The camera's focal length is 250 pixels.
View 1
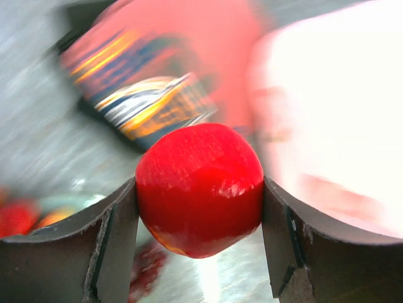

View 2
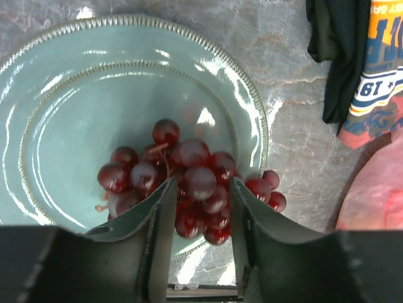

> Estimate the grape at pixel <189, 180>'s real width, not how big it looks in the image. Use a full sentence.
Width-wise, the grape at pixel <189, 180> comes in at 0.018 meters.
